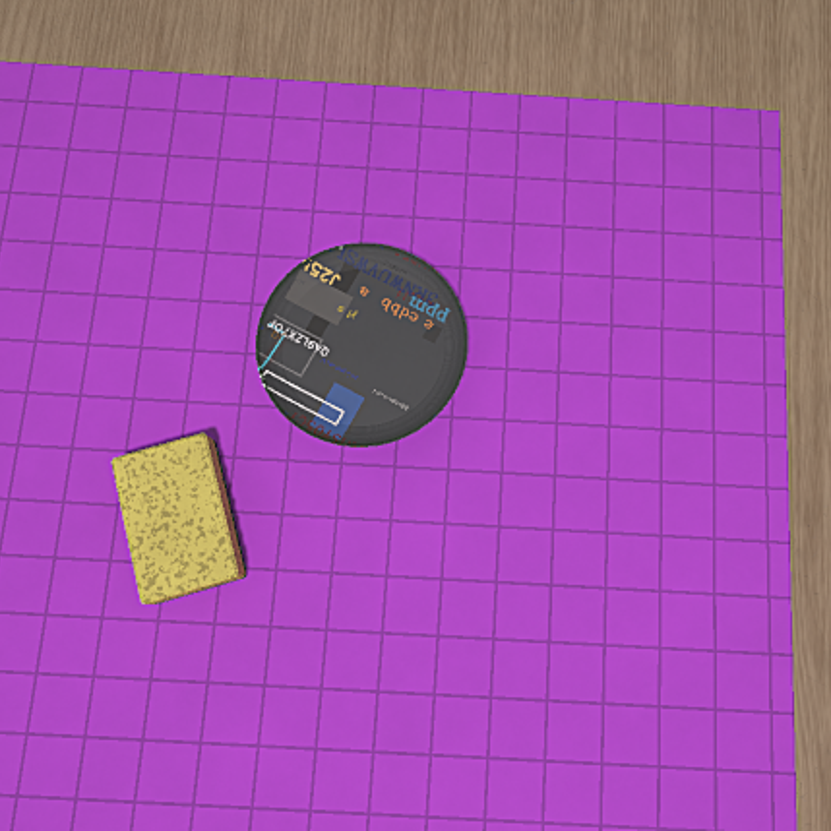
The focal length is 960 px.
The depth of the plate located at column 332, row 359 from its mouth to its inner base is 0.011 metres.
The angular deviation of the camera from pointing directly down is 11°.
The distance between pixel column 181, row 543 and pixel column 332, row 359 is 0.171 metres.
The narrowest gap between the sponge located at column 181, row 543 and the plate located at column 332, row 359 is 0.050 metres.
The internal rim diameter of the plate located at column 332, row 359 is 0.157 metres.
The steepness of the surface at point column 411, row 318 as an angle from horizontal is 0°.
